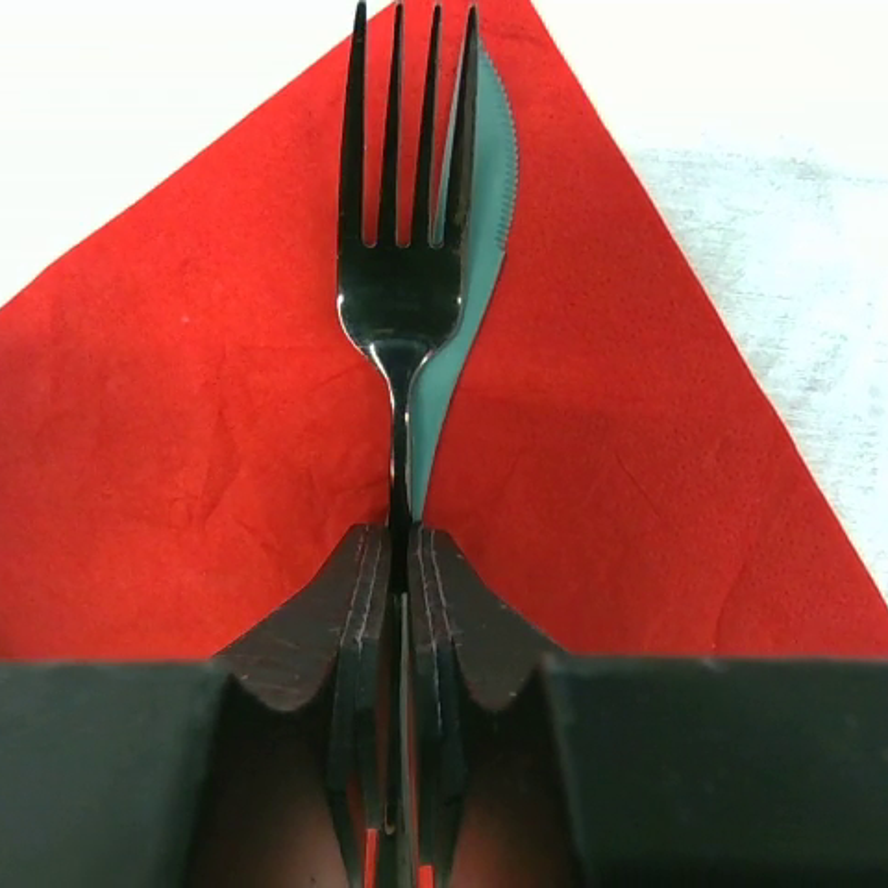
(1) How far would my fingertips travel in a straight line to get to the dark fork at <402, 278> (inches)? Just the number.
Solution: 2.0
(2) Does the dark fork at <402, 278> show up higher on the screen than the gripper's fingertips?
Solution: yes
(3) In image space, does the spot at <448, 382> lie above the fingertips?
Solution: yes
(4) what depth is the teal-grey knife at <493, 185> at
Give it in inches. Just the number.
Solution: 5.2
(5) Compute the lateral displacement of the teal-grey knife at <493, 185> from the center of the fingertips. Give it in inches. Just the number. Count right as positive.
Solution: +0.8
